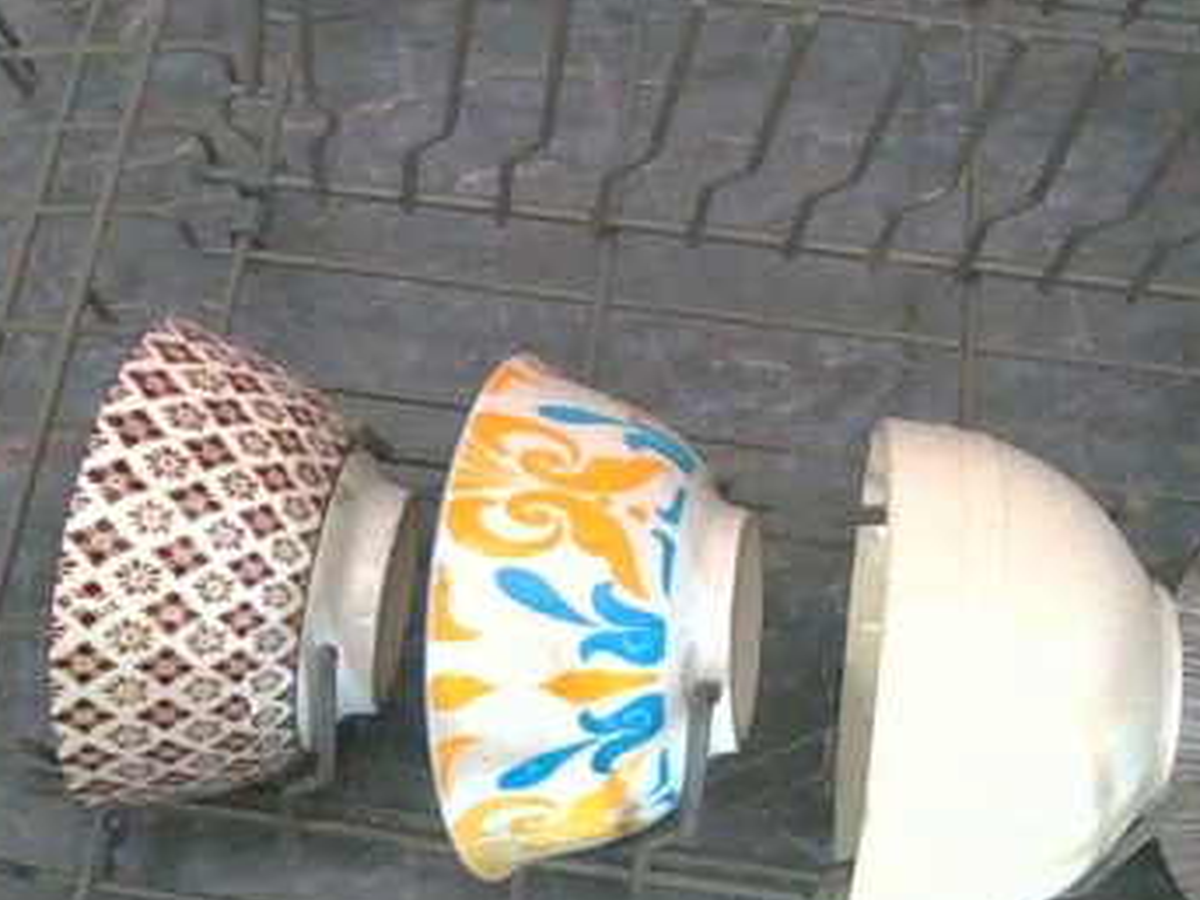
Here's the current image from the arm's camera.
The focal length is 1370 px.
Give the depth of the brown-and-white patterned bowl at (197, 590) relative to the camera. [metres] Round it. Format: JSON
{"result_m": 0.28}

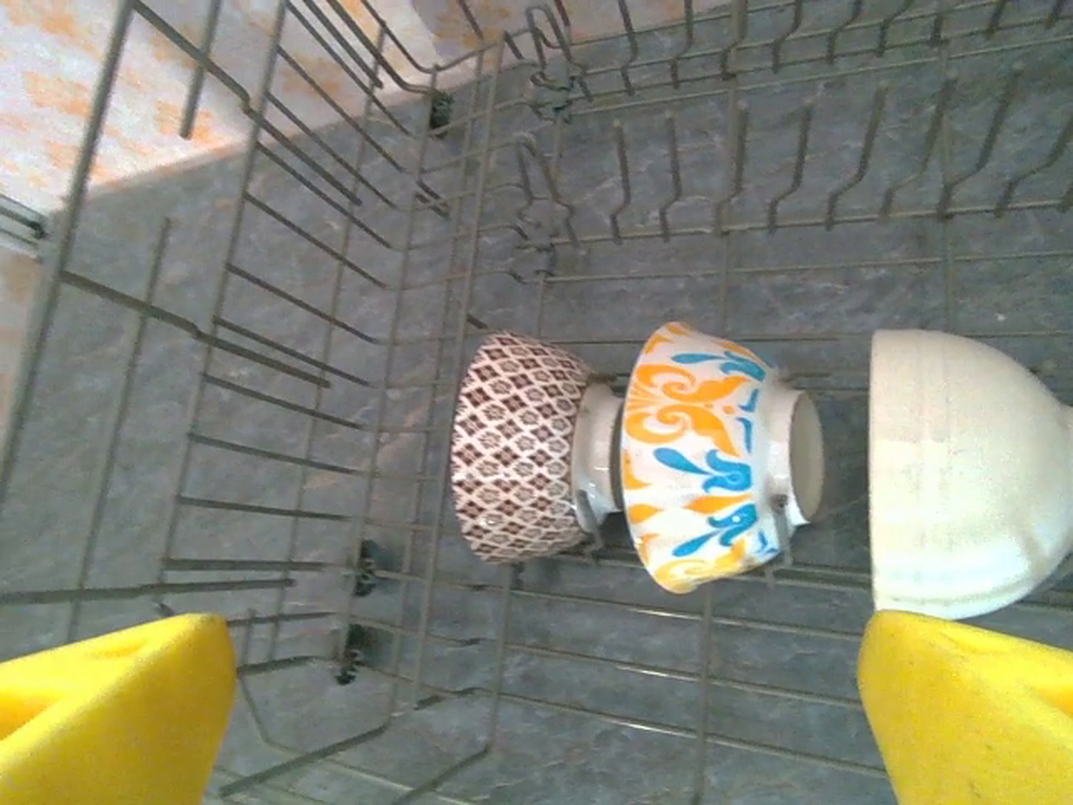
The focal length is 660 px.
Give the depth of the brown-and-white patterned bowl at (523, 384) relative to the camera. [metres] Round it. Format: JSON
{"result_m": 0.29}

